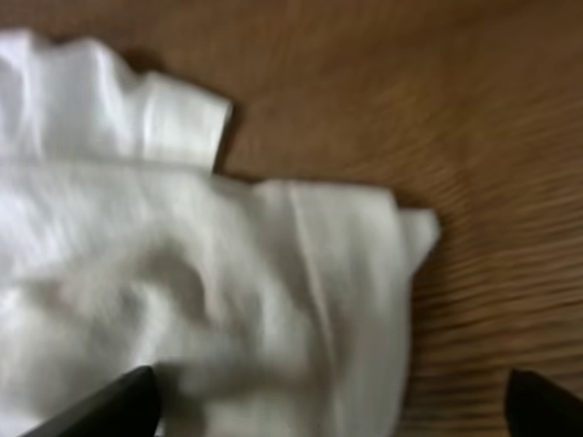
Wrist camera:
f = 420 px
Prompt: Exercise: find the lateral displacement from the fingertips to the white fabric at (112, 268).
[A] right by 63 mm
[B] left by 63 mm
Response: B

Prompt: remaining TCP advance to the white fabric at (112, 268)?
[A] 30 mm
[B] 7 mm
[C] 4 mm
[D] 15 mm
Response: A

